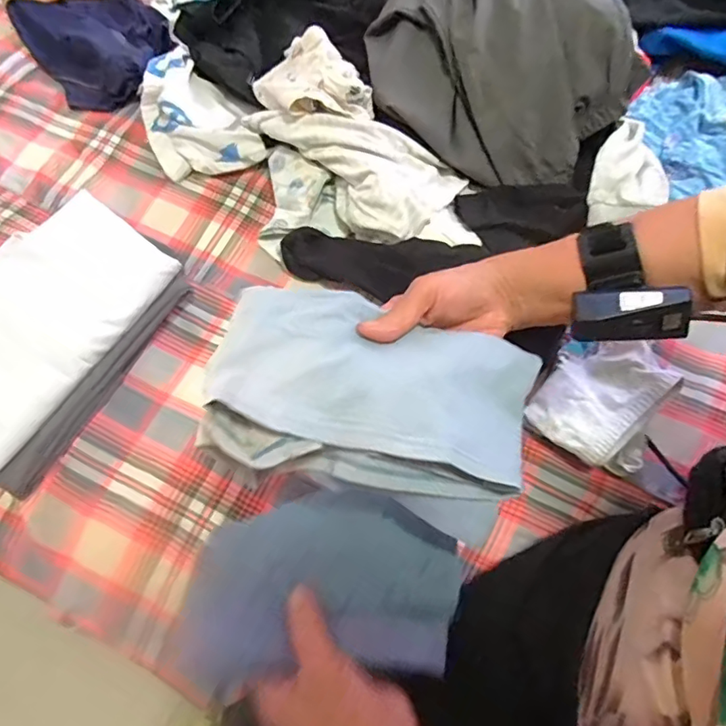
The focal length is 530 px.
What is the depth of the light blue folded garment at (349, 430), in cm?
35.1
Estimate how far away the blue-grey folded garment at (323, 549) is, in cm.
37.8
